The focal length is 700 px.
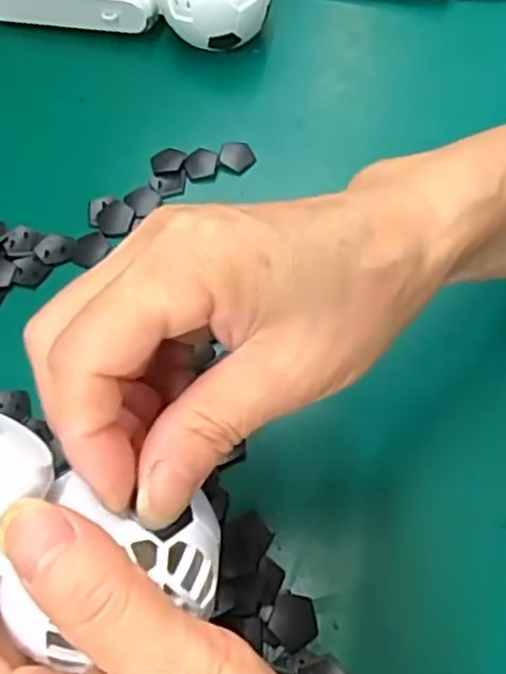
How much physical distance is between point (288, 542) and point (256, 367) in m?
0.122

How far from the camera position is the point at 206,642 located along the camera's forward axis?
0.176 m

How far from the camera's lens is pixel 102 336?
16.9cm

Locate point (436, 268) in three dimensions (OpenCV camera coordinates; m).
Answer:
(0.054, -0.021, 0.202)

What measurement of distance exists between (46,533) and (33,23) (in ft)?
1.130

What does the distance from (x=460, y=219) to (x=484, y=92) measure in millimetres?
229

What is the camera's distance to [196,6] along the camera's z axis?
1.187 ft

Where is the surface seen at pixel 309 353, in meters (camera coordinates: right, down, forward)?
(0.015, 0.004, 0.184)

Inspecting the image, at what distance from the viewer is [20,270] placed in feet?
1.119

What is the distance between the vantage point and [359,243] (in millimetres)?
188

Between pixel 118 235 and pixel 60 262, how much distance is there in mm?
31

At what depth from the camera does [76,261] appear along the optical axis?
0.345 m

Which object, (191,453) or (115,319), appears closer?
(115,319)

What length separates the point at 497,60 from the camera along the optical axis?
0.395 m

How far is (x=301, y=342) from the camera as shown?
0.184 meters

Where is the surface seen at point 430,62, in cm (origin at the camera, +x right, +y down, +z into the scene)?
(10.5, -16.3, 39.6)

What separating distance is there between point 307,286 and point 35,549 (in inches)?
3.59

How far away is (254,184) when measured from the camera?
35.9 cm

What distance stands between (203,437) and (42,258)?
0.623 feet
